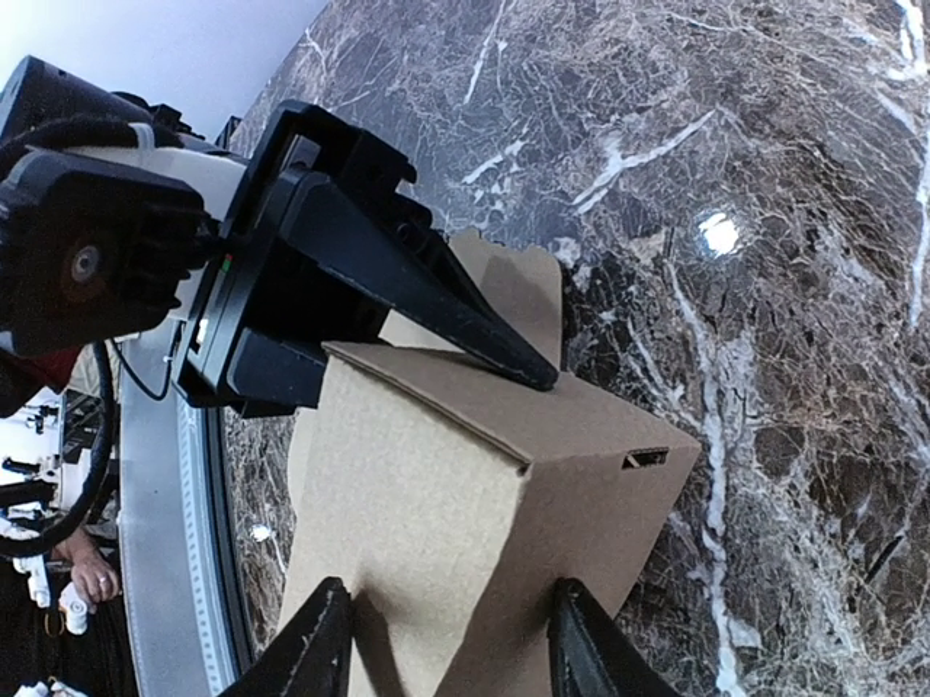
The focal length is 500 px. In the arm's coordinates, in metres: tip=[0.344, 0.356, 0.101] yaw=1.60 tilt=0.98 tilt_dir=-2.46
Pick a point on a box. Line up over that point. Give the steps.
Box: pixel (438, 495)
Going straight down, the gripper lands at: (453, 602)
Offset right in the image ≈ 0.011 m (measured parallel to the ground, though from here the point appears left of the landing spot)
Offset up in the image ≈ 0.024 m
Image right, in the arm's axes = (cos(yaw), sin(yaw)) = (cos(1.60), sin(1.60)) = (-0.029, 1.000)
Image up, in the arm's axes = (-sin(yaw), cos(yaw)) = (-1.000, -0.029)
Move = offset right × image right + offset up × image up = 0.011 × (-0.029, 1.000) + 0.024 × (-1.000, -0.029) = (-0.024, 0.010) m
New position = tip + move = (0.344, 0.356) + (-0.024, 0.010) = (0.320, 0.366) m
Length of the move = √((-0.024)² + 0.010²) = 0.026 m
Already lined up (within 0.02 m)? 0.026 ≥ 0.02, so no
